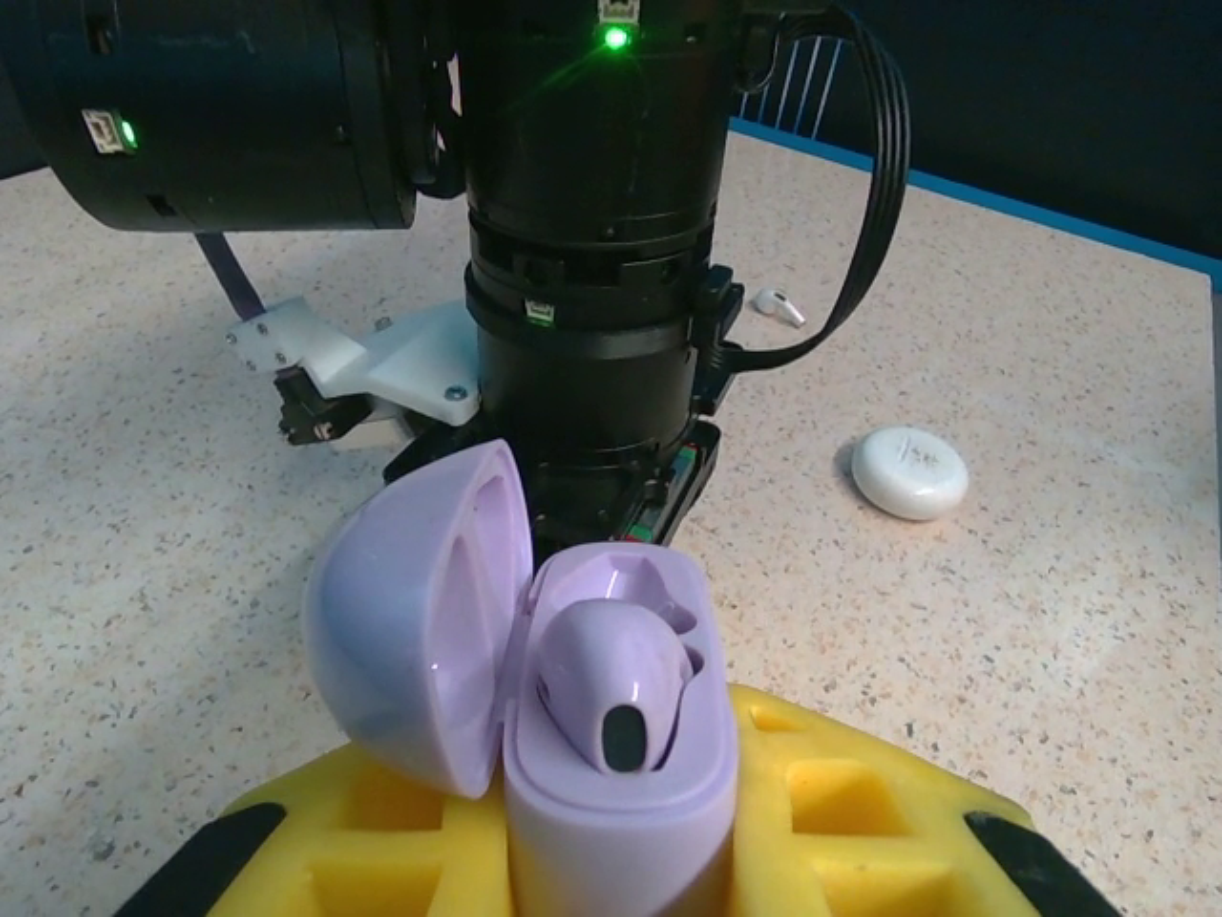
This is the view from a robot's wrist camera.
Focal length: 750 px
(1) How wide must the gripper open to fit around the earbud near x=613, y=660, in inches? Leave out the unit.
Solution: 0.5
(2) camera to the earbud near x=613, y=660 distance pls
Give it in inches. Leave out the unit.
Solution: 2.3
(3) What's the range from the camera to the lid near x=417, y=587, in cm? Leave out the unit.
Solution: 5.8
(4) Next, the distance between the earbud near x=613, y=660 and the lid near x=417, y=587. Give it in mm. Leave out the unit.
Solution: 16
